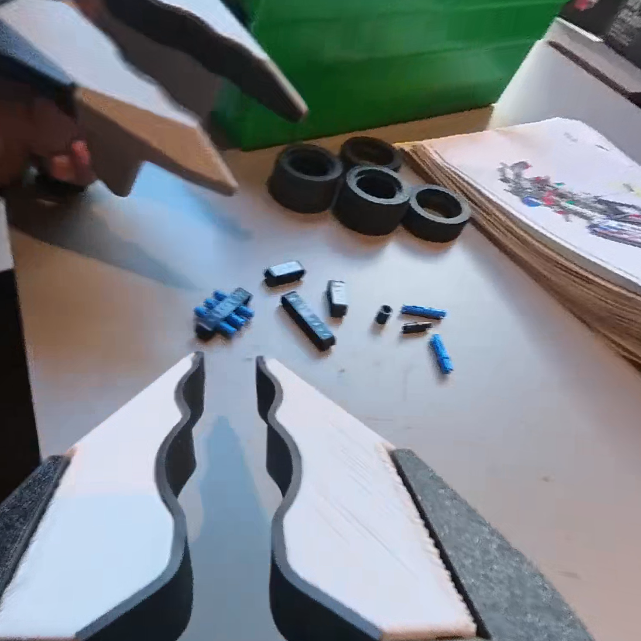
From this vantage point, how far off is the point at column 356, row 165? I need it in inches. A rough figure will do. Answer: 14 in
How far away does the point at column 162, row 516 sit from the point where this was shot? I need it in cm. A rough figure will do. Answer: 7 cm
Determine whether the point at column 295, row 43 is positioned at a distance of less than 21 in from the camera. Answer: yes
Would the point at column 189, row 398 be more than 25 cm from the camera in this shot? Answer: no
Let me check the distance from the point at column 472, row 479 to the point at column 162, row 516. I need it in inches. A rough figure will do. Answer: 7 in
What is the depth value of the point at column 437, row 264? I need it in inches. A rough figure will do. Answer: 13 in
